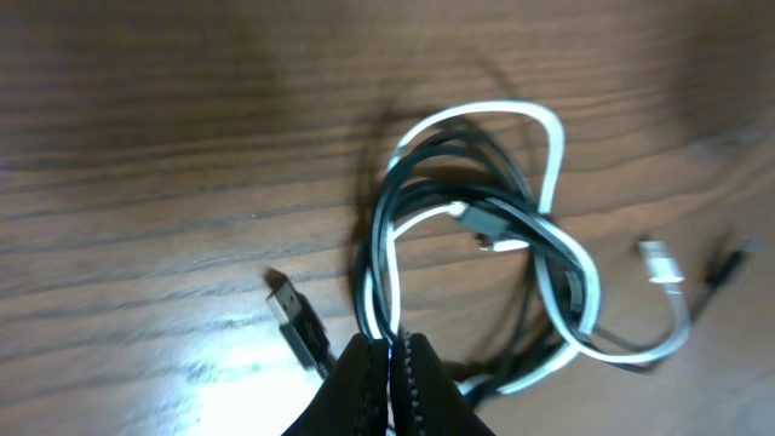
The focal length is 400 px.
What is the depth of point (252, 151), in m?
0.148
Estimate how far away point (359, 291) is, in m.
0.168
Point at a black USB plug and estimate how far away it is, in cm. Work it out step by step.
Position in the image: (303, 331)
Edge pixels: (287, 341), (318, 321)
Size in pixels = √((318 - 287)² + (341 - 321)²) = 37 px
True size ≈ 1.5 cm
Depth = focal length × true size / size in pixels = 400 × 1.5 / 37 = 16.2 cm
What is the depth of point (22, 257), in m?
0.124
